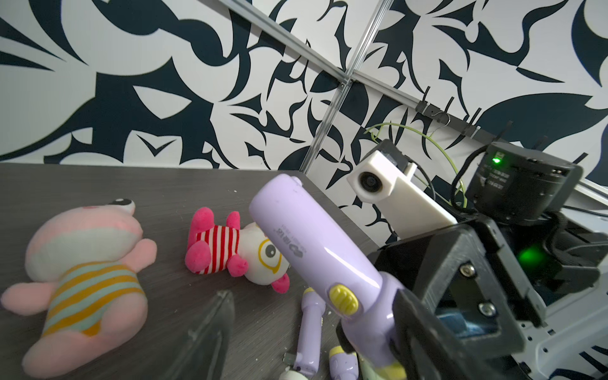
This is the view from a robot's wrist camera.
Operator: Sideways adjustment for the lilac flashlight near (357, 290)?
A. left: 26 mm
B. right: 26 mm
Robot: B. right: 26 mm
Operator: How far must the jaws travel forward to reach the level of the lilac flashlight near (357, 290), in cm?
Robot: 1.5 cm
